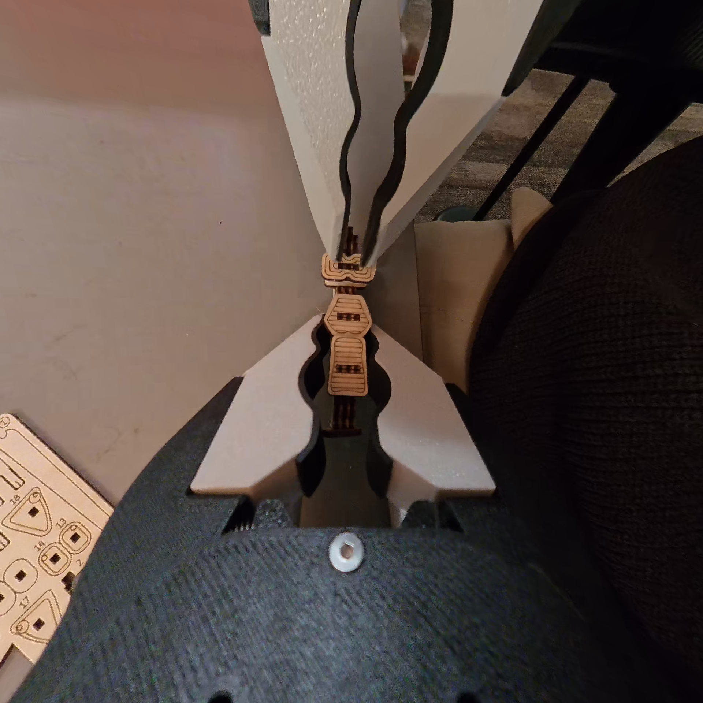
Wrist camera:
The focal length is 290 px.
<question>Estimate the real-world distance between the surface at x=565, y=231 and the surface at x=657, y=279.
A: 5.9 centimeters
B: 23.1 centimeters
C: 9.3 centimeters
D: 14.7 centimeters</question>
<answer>C</answer>
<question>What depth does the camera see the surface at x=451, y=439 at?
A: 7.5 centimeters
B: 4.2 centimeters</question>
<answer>A</answer>
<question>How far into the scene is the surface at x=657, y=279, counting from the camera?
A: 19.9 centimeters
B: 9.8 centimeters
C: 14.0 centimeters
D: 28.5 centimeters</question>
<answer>C</answer>
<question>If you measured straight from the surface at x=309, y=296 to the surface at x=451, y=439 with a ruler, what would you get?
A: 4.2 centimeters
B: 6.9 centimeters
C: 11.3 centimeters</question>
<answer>C</answer>
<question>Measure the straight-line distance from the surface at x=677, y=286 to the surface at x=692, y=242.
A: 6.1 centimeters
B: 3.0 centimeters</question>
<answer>B</answer>
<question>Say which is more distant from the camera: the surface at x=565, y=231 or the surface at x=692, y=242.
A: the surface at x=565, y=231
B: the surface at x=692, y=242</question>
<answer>A</answer>
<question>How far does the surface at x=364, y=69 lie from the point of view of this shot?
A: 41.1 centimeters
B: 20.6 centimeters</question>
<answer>B</answer>
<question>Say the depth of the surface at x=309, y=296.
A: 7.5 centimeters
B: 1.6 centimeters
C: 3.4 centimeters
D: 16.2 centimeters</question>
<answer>D</answer>
